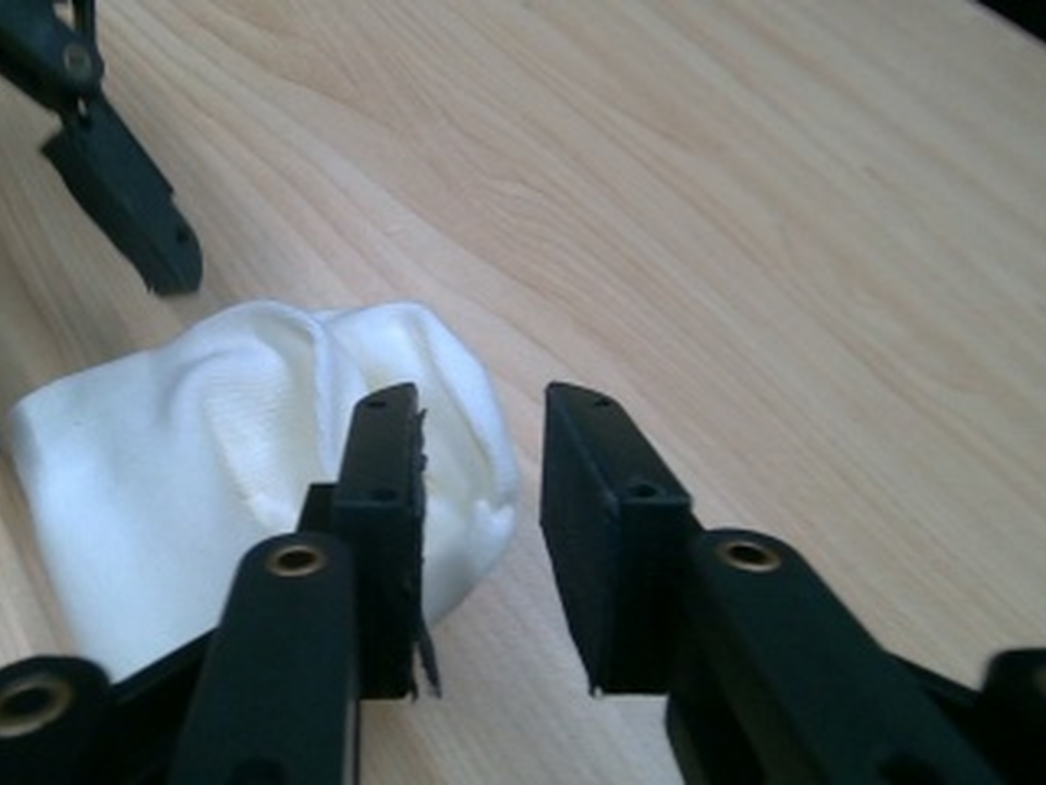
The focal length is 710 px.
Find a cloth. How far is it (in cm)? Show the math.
Pixel: (178, 446)
Endpoints: (33, 519), (505, 431)
Apparent span = sqrt((505 - 33)^2 + (519 - 431)^2) = 480 px
True span ≈ 8.2 cm
Depth = focal length * true span / apparent span = 710 * 8.2 / 480 = 12.1 cm
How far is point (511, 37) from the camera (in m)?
0.283
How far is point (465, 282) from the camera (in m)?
0.207
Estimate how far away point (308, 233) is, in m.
0.208
